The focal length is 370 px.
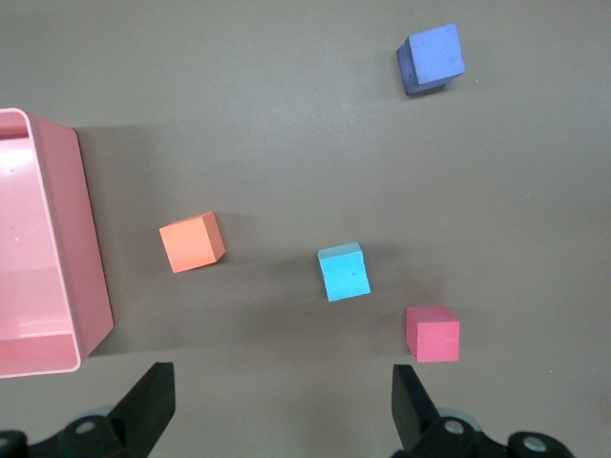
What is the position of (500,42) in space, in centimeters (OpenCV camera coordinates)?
(26.0, -25.9, 49.7)

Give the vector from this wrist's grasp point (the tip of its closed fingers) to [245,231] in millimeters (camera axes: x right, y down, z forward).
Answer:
(-81, -65, 376)

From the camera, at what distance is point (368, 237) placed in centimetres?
54.2

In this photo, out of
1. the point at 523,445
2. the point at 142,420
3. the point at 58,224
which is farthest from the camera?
the point at 58,224

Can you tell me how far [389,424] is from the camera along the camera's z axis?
1.953ft

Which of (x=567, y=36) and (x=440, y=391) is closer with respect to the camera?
(x=567, y=36)

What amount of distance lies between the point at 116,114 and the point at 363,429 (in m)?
0.61

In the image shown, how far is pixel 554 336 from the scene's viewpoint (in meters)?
0.57

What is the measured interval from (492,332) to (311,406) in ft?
1.00

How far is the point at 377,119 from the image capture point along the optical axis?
513mm

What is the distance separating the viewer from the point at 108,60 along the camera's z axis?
1.633ft

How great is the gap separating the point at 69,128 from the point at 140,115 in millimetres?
94

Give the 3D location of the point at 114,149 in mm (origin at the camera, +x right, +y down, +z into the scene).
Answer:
(-274, -118, 518)

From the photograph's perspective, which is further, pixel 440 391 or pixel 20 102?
pixel 440 391

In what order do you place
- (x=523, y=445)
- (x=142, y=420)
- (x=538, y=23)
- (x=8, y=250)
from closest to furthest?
1. (x=523, y=445)
2. (x=142, y=420)
3. (x=538, y=23)
4. (x=8, y=250)

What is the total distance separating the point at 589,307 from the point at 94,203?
75.7 cm

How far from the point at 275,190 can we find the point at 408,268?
0.23 metres

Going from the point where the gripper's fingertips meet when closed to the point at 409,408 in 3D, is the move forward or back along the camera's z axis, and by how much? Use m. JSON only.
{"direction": "back", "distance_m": 0.041}

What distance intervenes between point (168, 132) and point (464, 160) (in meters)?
0.42

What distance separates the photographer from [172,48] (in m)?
0.50

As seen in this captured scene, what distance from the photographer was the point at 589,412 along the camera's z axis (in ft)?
1.95

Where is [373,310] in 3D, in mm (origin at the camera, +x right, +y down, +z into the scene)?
(99, 118, 562)

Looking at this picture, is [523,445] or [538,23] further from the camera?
[538,23]

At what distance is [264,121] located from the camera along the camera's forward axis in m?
0.51

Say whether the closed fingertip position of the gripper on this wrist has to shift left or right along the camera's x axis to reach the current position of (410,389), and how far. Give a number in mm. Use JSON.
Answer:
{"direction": "right", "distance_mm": 46}

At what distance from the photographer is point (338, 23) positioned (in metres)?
0.49

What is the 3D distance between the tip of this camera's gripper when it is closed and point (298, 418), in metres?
0.49
